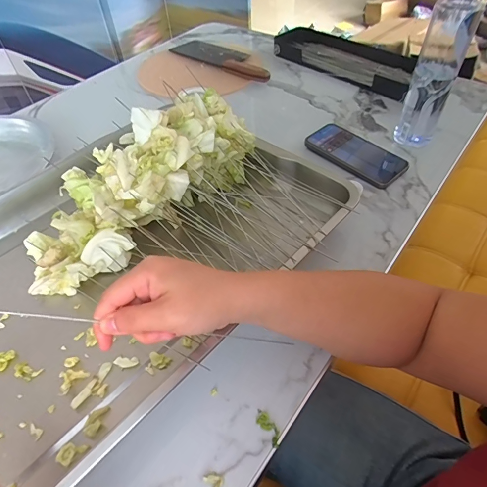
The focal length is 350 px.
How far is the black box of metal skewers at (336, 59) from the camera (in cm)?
80.4
